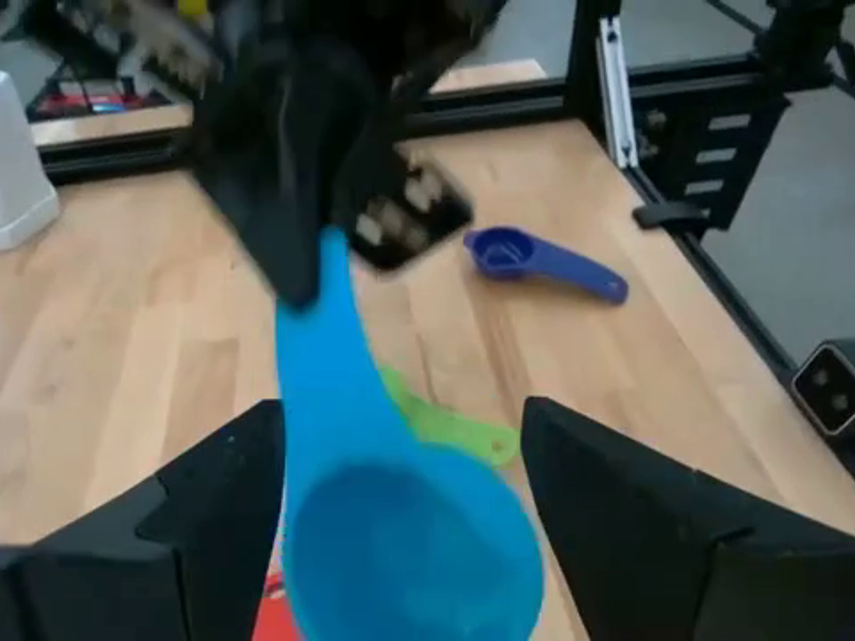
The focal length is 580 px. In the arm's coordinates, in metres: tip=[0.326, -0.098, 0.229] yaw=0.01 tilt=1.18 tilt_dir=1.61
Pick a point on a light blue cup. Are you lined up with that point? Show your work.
Light blue cup: pixel (401, 533)
Going straight down, the gripper lands at: (411, 570)
Error right in the picture ≈ -0.001 m
Error up in the picture ≈ 0.008 m
Picture right, in the arm's axes = (cos(yaw), sin(yaw)) = (cos(0.01), sin(0.01)) = (1.000, 0.010)
Picture up, in the arm's axes = (-sin(yaw), cos(yaw)) = (-0.010, 1.000)
Move = error right × picture right + error up × picture up = -0.001 × (1.000, 0.010) + 0.008 × (-0.010, 1.000) = (-0.001, 0.008) m
New position = tip + move = (0.326, -0.098) + (-0.001, 0.008) = (0.325, -0.090) m
Length of the move = √((-0.001)² + 0.008²) = 0.008 m
Lined up (within 0.02 m)? 0.008 < 0.02, so yes
